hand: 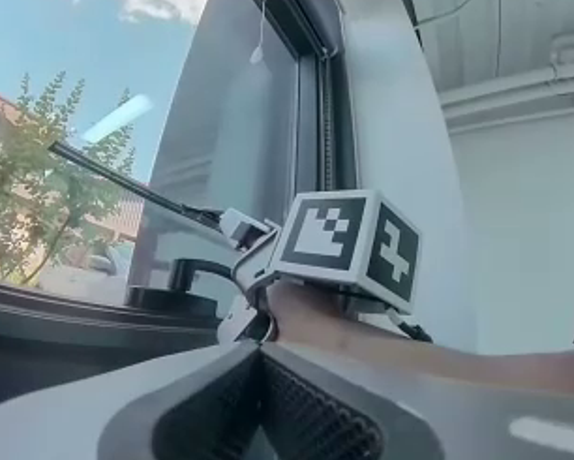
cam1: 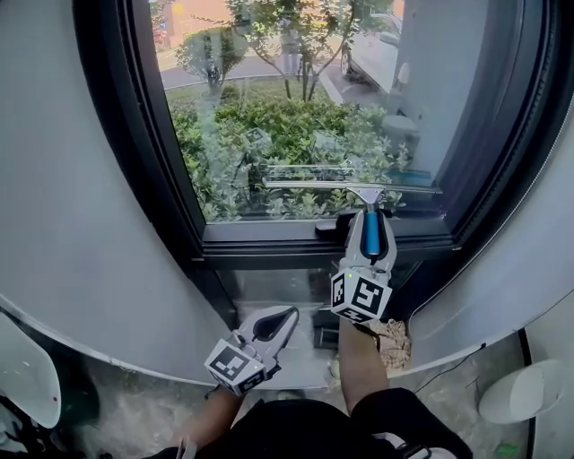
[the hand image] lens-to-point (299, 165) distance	65.9 centimetres
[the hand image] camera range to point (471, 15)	140.7 centimetres
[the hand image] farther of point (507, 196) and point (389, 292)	point (507, 196)
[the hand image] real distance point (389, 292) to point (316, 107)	62.2 centimetres
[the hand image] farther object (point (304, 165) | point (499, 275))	point (499, 275)
